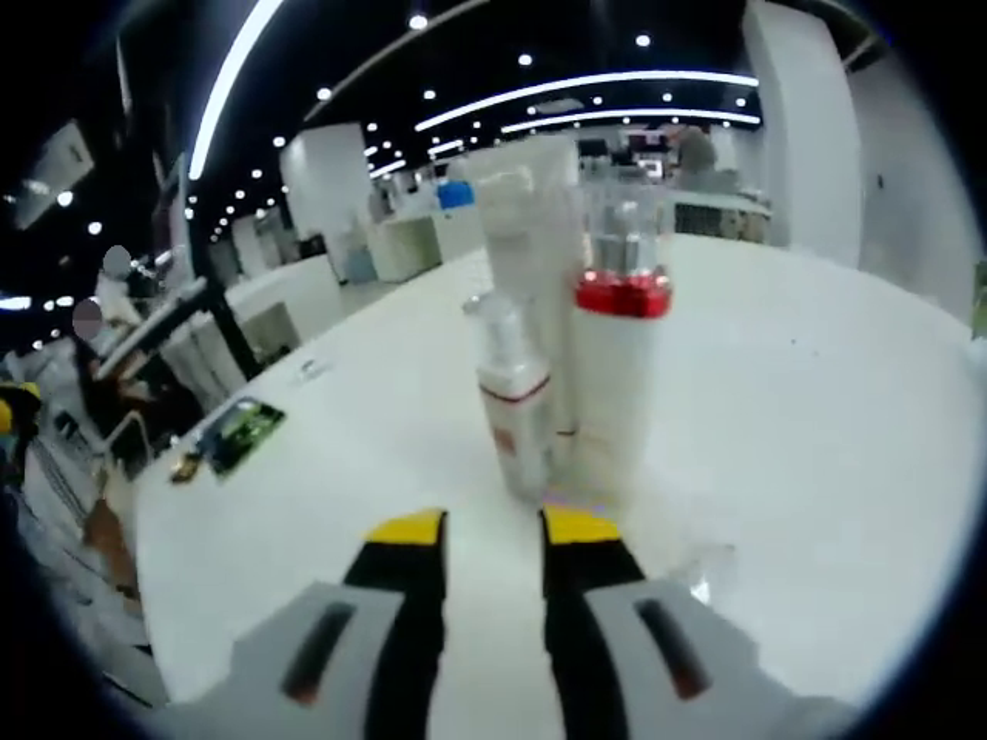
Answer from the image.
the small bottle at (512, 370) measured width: 0.029m
